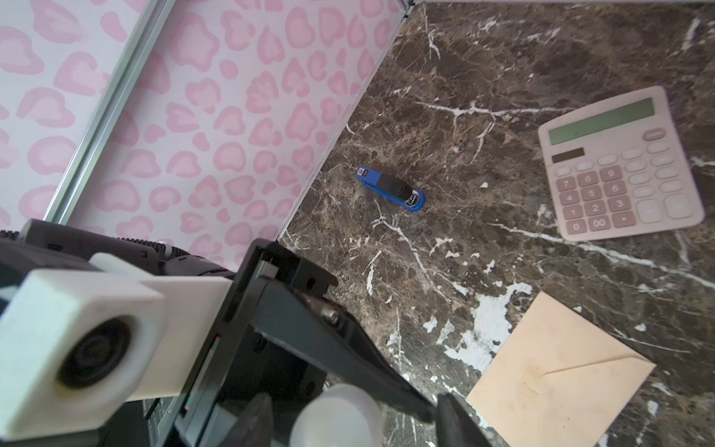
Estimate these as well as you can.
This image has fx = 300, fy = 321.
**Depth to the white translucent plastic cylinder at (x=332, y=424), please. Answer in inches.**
3.6 inches.

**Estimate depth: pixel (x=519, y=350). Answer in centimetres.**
37.1 centimetres.

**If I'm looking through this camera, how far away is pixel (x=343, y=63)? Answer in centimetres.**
71.1 centimetres.

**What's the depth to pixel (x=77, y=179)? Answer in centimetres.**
49.4 centimetres.

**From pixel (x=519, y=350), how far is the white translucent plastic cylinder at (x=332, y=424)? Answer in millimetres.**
357 millimetres.

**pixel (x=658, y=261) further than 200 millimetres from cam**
Yes.

